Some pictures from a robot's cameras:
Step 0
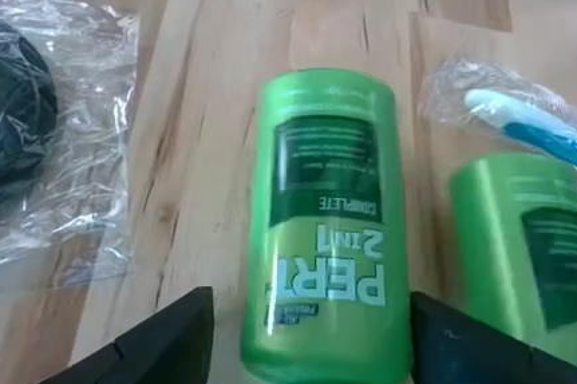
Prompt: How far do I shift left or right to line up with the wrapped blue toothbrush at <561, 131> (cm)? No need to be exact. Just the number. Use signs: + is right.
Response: 9

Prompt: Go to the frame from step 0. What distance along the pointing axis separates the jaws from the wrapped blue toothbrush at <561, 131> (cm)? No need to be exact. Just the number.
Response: 5

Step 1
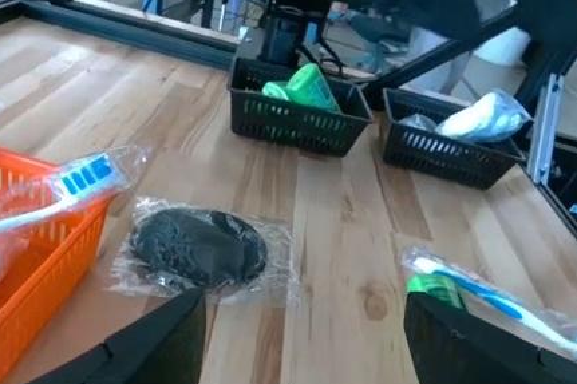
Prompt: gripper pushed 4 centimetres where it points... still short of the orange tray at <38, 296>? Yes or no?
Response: yes

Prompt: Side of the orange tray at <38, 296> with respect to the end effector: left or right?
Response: left

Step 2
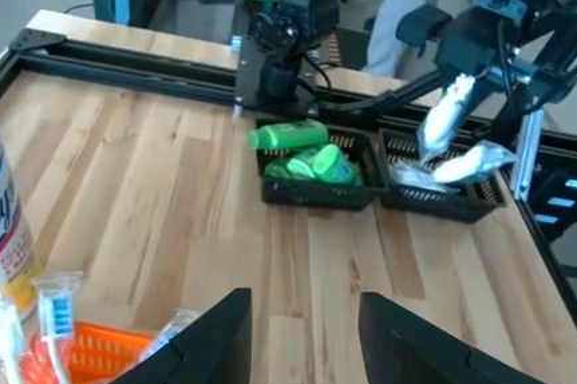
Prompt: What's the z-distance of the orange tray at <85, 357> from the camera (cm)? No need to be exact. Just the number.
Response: 34

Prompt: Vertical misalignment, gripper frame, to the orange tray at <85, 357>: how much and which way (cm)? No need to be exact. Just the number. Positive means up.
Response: -15

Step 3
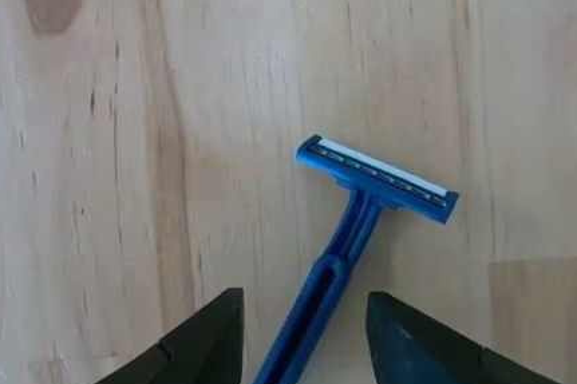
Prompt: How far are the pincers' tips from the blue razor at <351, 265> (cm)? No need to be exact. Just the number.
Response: 2

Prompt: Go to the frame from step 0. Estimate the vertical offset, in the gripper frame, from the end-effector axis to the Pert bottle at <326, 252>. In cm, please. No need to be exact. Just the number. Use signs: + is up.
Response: 2

